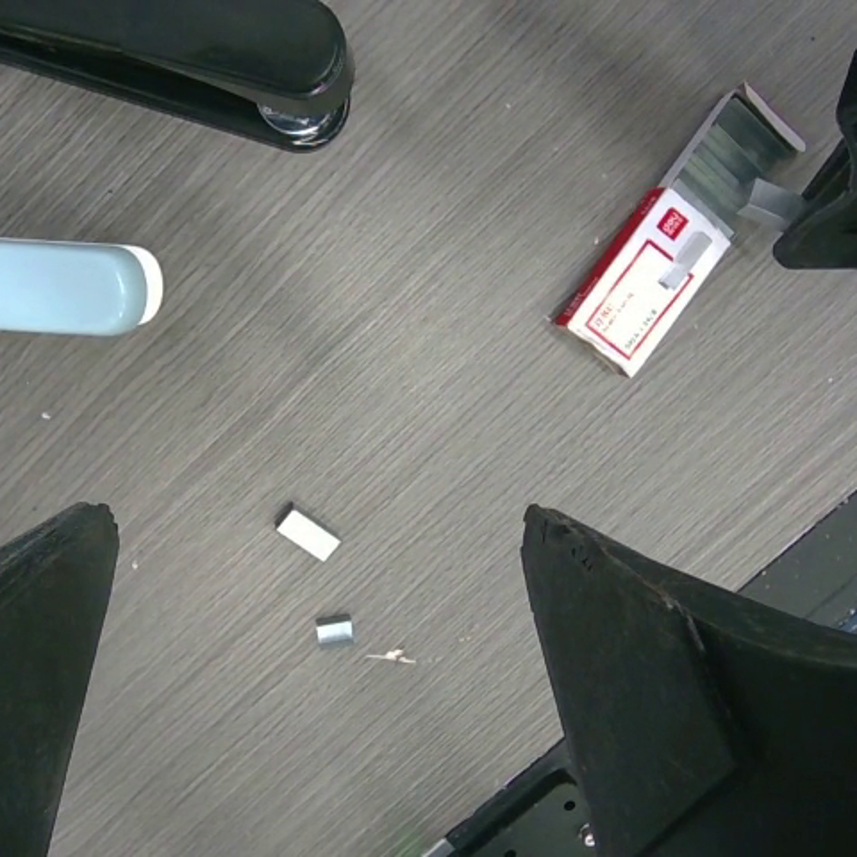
[request] In this image, is the black stapler at (261, 70) less than 8.5 cm from the tips of the fingers? Write 1 for yes and 0 for no.
[reply] 0
